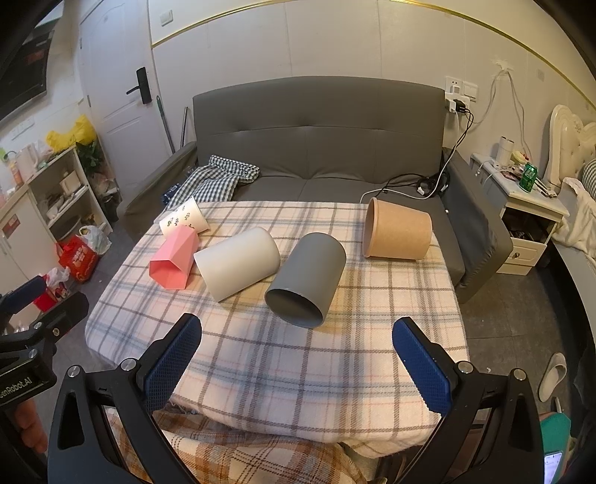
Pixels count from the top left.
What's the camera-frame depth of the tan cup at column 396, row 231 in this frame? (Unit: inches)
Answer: about 11.2 inches
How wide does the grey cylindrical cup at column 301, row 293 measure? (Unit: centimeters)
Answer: about 6.5 centimeters
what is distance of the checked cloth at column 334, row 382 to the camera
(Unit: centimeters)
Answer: about 21.2 centimeters
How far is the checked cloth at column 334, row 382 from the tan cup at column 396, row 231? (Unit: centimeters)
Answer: about 20.2 centimeters
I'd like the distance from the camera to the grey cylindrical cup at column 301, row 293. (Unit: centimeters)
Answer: about 22.2 centimeters
